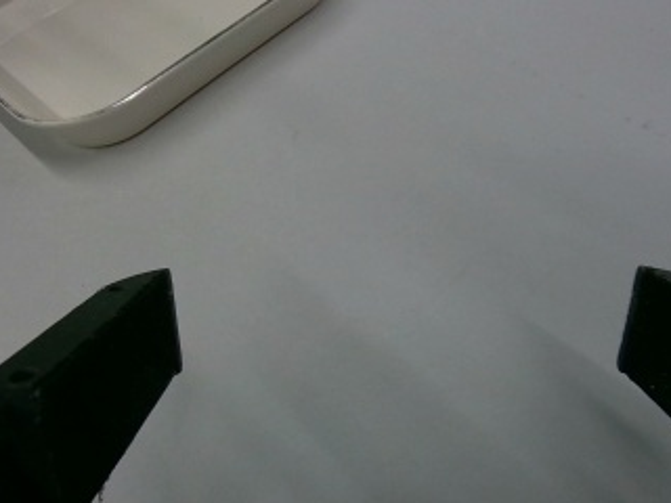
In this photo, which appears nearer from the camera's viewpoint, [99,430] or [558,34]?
[99,430]

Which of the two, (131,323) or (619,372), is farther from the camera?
(619,372)

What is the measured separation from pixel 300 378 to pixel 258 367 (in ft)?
0.038

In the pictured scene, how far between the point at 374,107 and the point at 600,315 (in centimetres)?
10.2

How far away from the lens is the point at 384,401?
0.365 ft

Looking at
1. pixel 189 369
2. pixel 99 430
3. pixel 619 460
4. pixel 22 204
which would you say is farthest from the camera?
pixel 22 204

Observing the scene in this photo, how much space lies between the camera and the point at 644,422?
0.329 feet

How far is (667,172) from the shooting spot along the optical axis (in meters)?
0.134

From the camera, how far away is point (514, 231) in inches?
5.17

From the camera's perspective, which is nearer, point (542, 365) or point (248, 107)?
point (542, 365)

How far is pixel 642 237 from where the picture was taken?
0.124 m

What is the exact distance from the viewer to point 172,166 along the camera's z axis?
0.164 m

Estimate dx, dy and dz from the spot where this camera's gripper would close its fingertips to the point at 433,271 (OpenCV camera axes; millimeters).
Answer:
(14, -1, 16)

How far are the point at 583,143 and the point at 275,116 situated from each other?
107 millimetres

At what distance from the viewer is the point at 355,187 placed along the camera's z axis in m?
0.148

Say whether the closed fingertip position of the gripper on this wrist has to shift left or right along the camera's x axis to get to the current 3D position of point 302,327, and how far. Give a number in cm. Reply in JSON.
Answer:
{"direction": "left", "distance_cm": 2.3}

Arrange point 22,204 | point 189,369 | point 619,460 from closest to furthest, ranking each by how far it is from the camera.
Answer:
point 619,460 → point 189,369 → point 22,204

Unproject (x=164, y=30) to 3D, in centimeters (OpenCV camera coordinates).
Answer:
(-7.6, -9.8, 20.5)

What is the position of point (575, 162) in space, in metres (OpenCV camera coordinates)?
(0.076, -0.028, 0.141)

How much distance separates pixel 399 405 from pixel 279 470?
32mm

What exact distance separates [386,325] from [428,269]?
21 millimetres

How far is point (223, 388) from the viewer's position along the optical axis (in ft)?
0.389

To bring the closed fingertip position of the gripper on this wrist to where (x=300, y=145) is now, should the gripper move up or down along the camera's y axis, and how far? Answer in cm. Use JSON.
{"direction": "up", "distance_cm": 4.4}

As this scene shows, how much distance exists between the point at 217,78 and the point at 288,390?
0.433 ft

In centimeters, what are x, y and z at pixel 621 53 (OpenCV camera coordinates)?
(10.7, -7.4, 16.4)

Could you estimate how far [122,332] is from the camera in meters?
0.074

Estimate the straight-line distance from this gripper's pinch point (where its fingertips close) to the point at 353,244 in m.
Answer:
0.027
